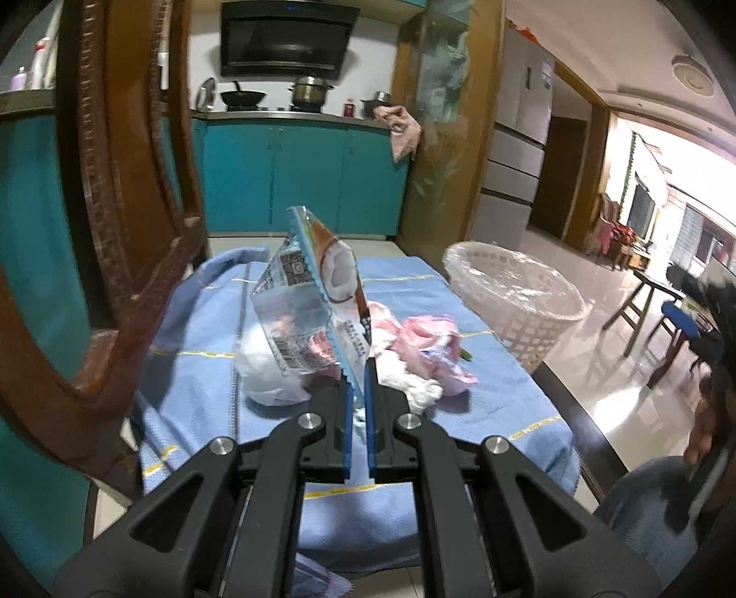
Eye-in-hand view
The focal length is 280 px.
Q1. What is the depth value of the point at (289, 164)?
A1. About 1489 mm

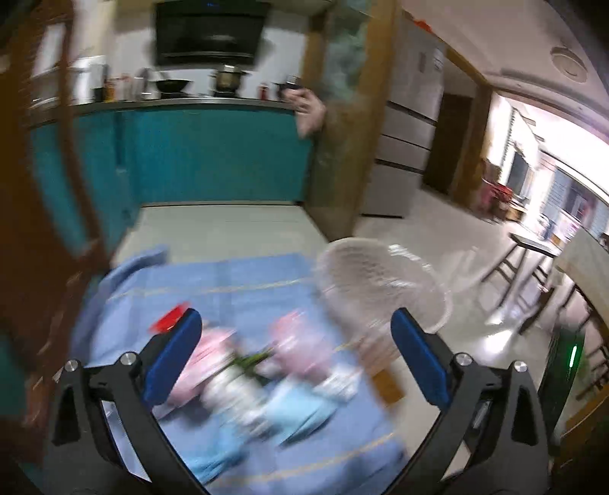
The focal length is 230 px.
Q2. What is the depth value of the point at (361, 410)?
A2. About 237 mm

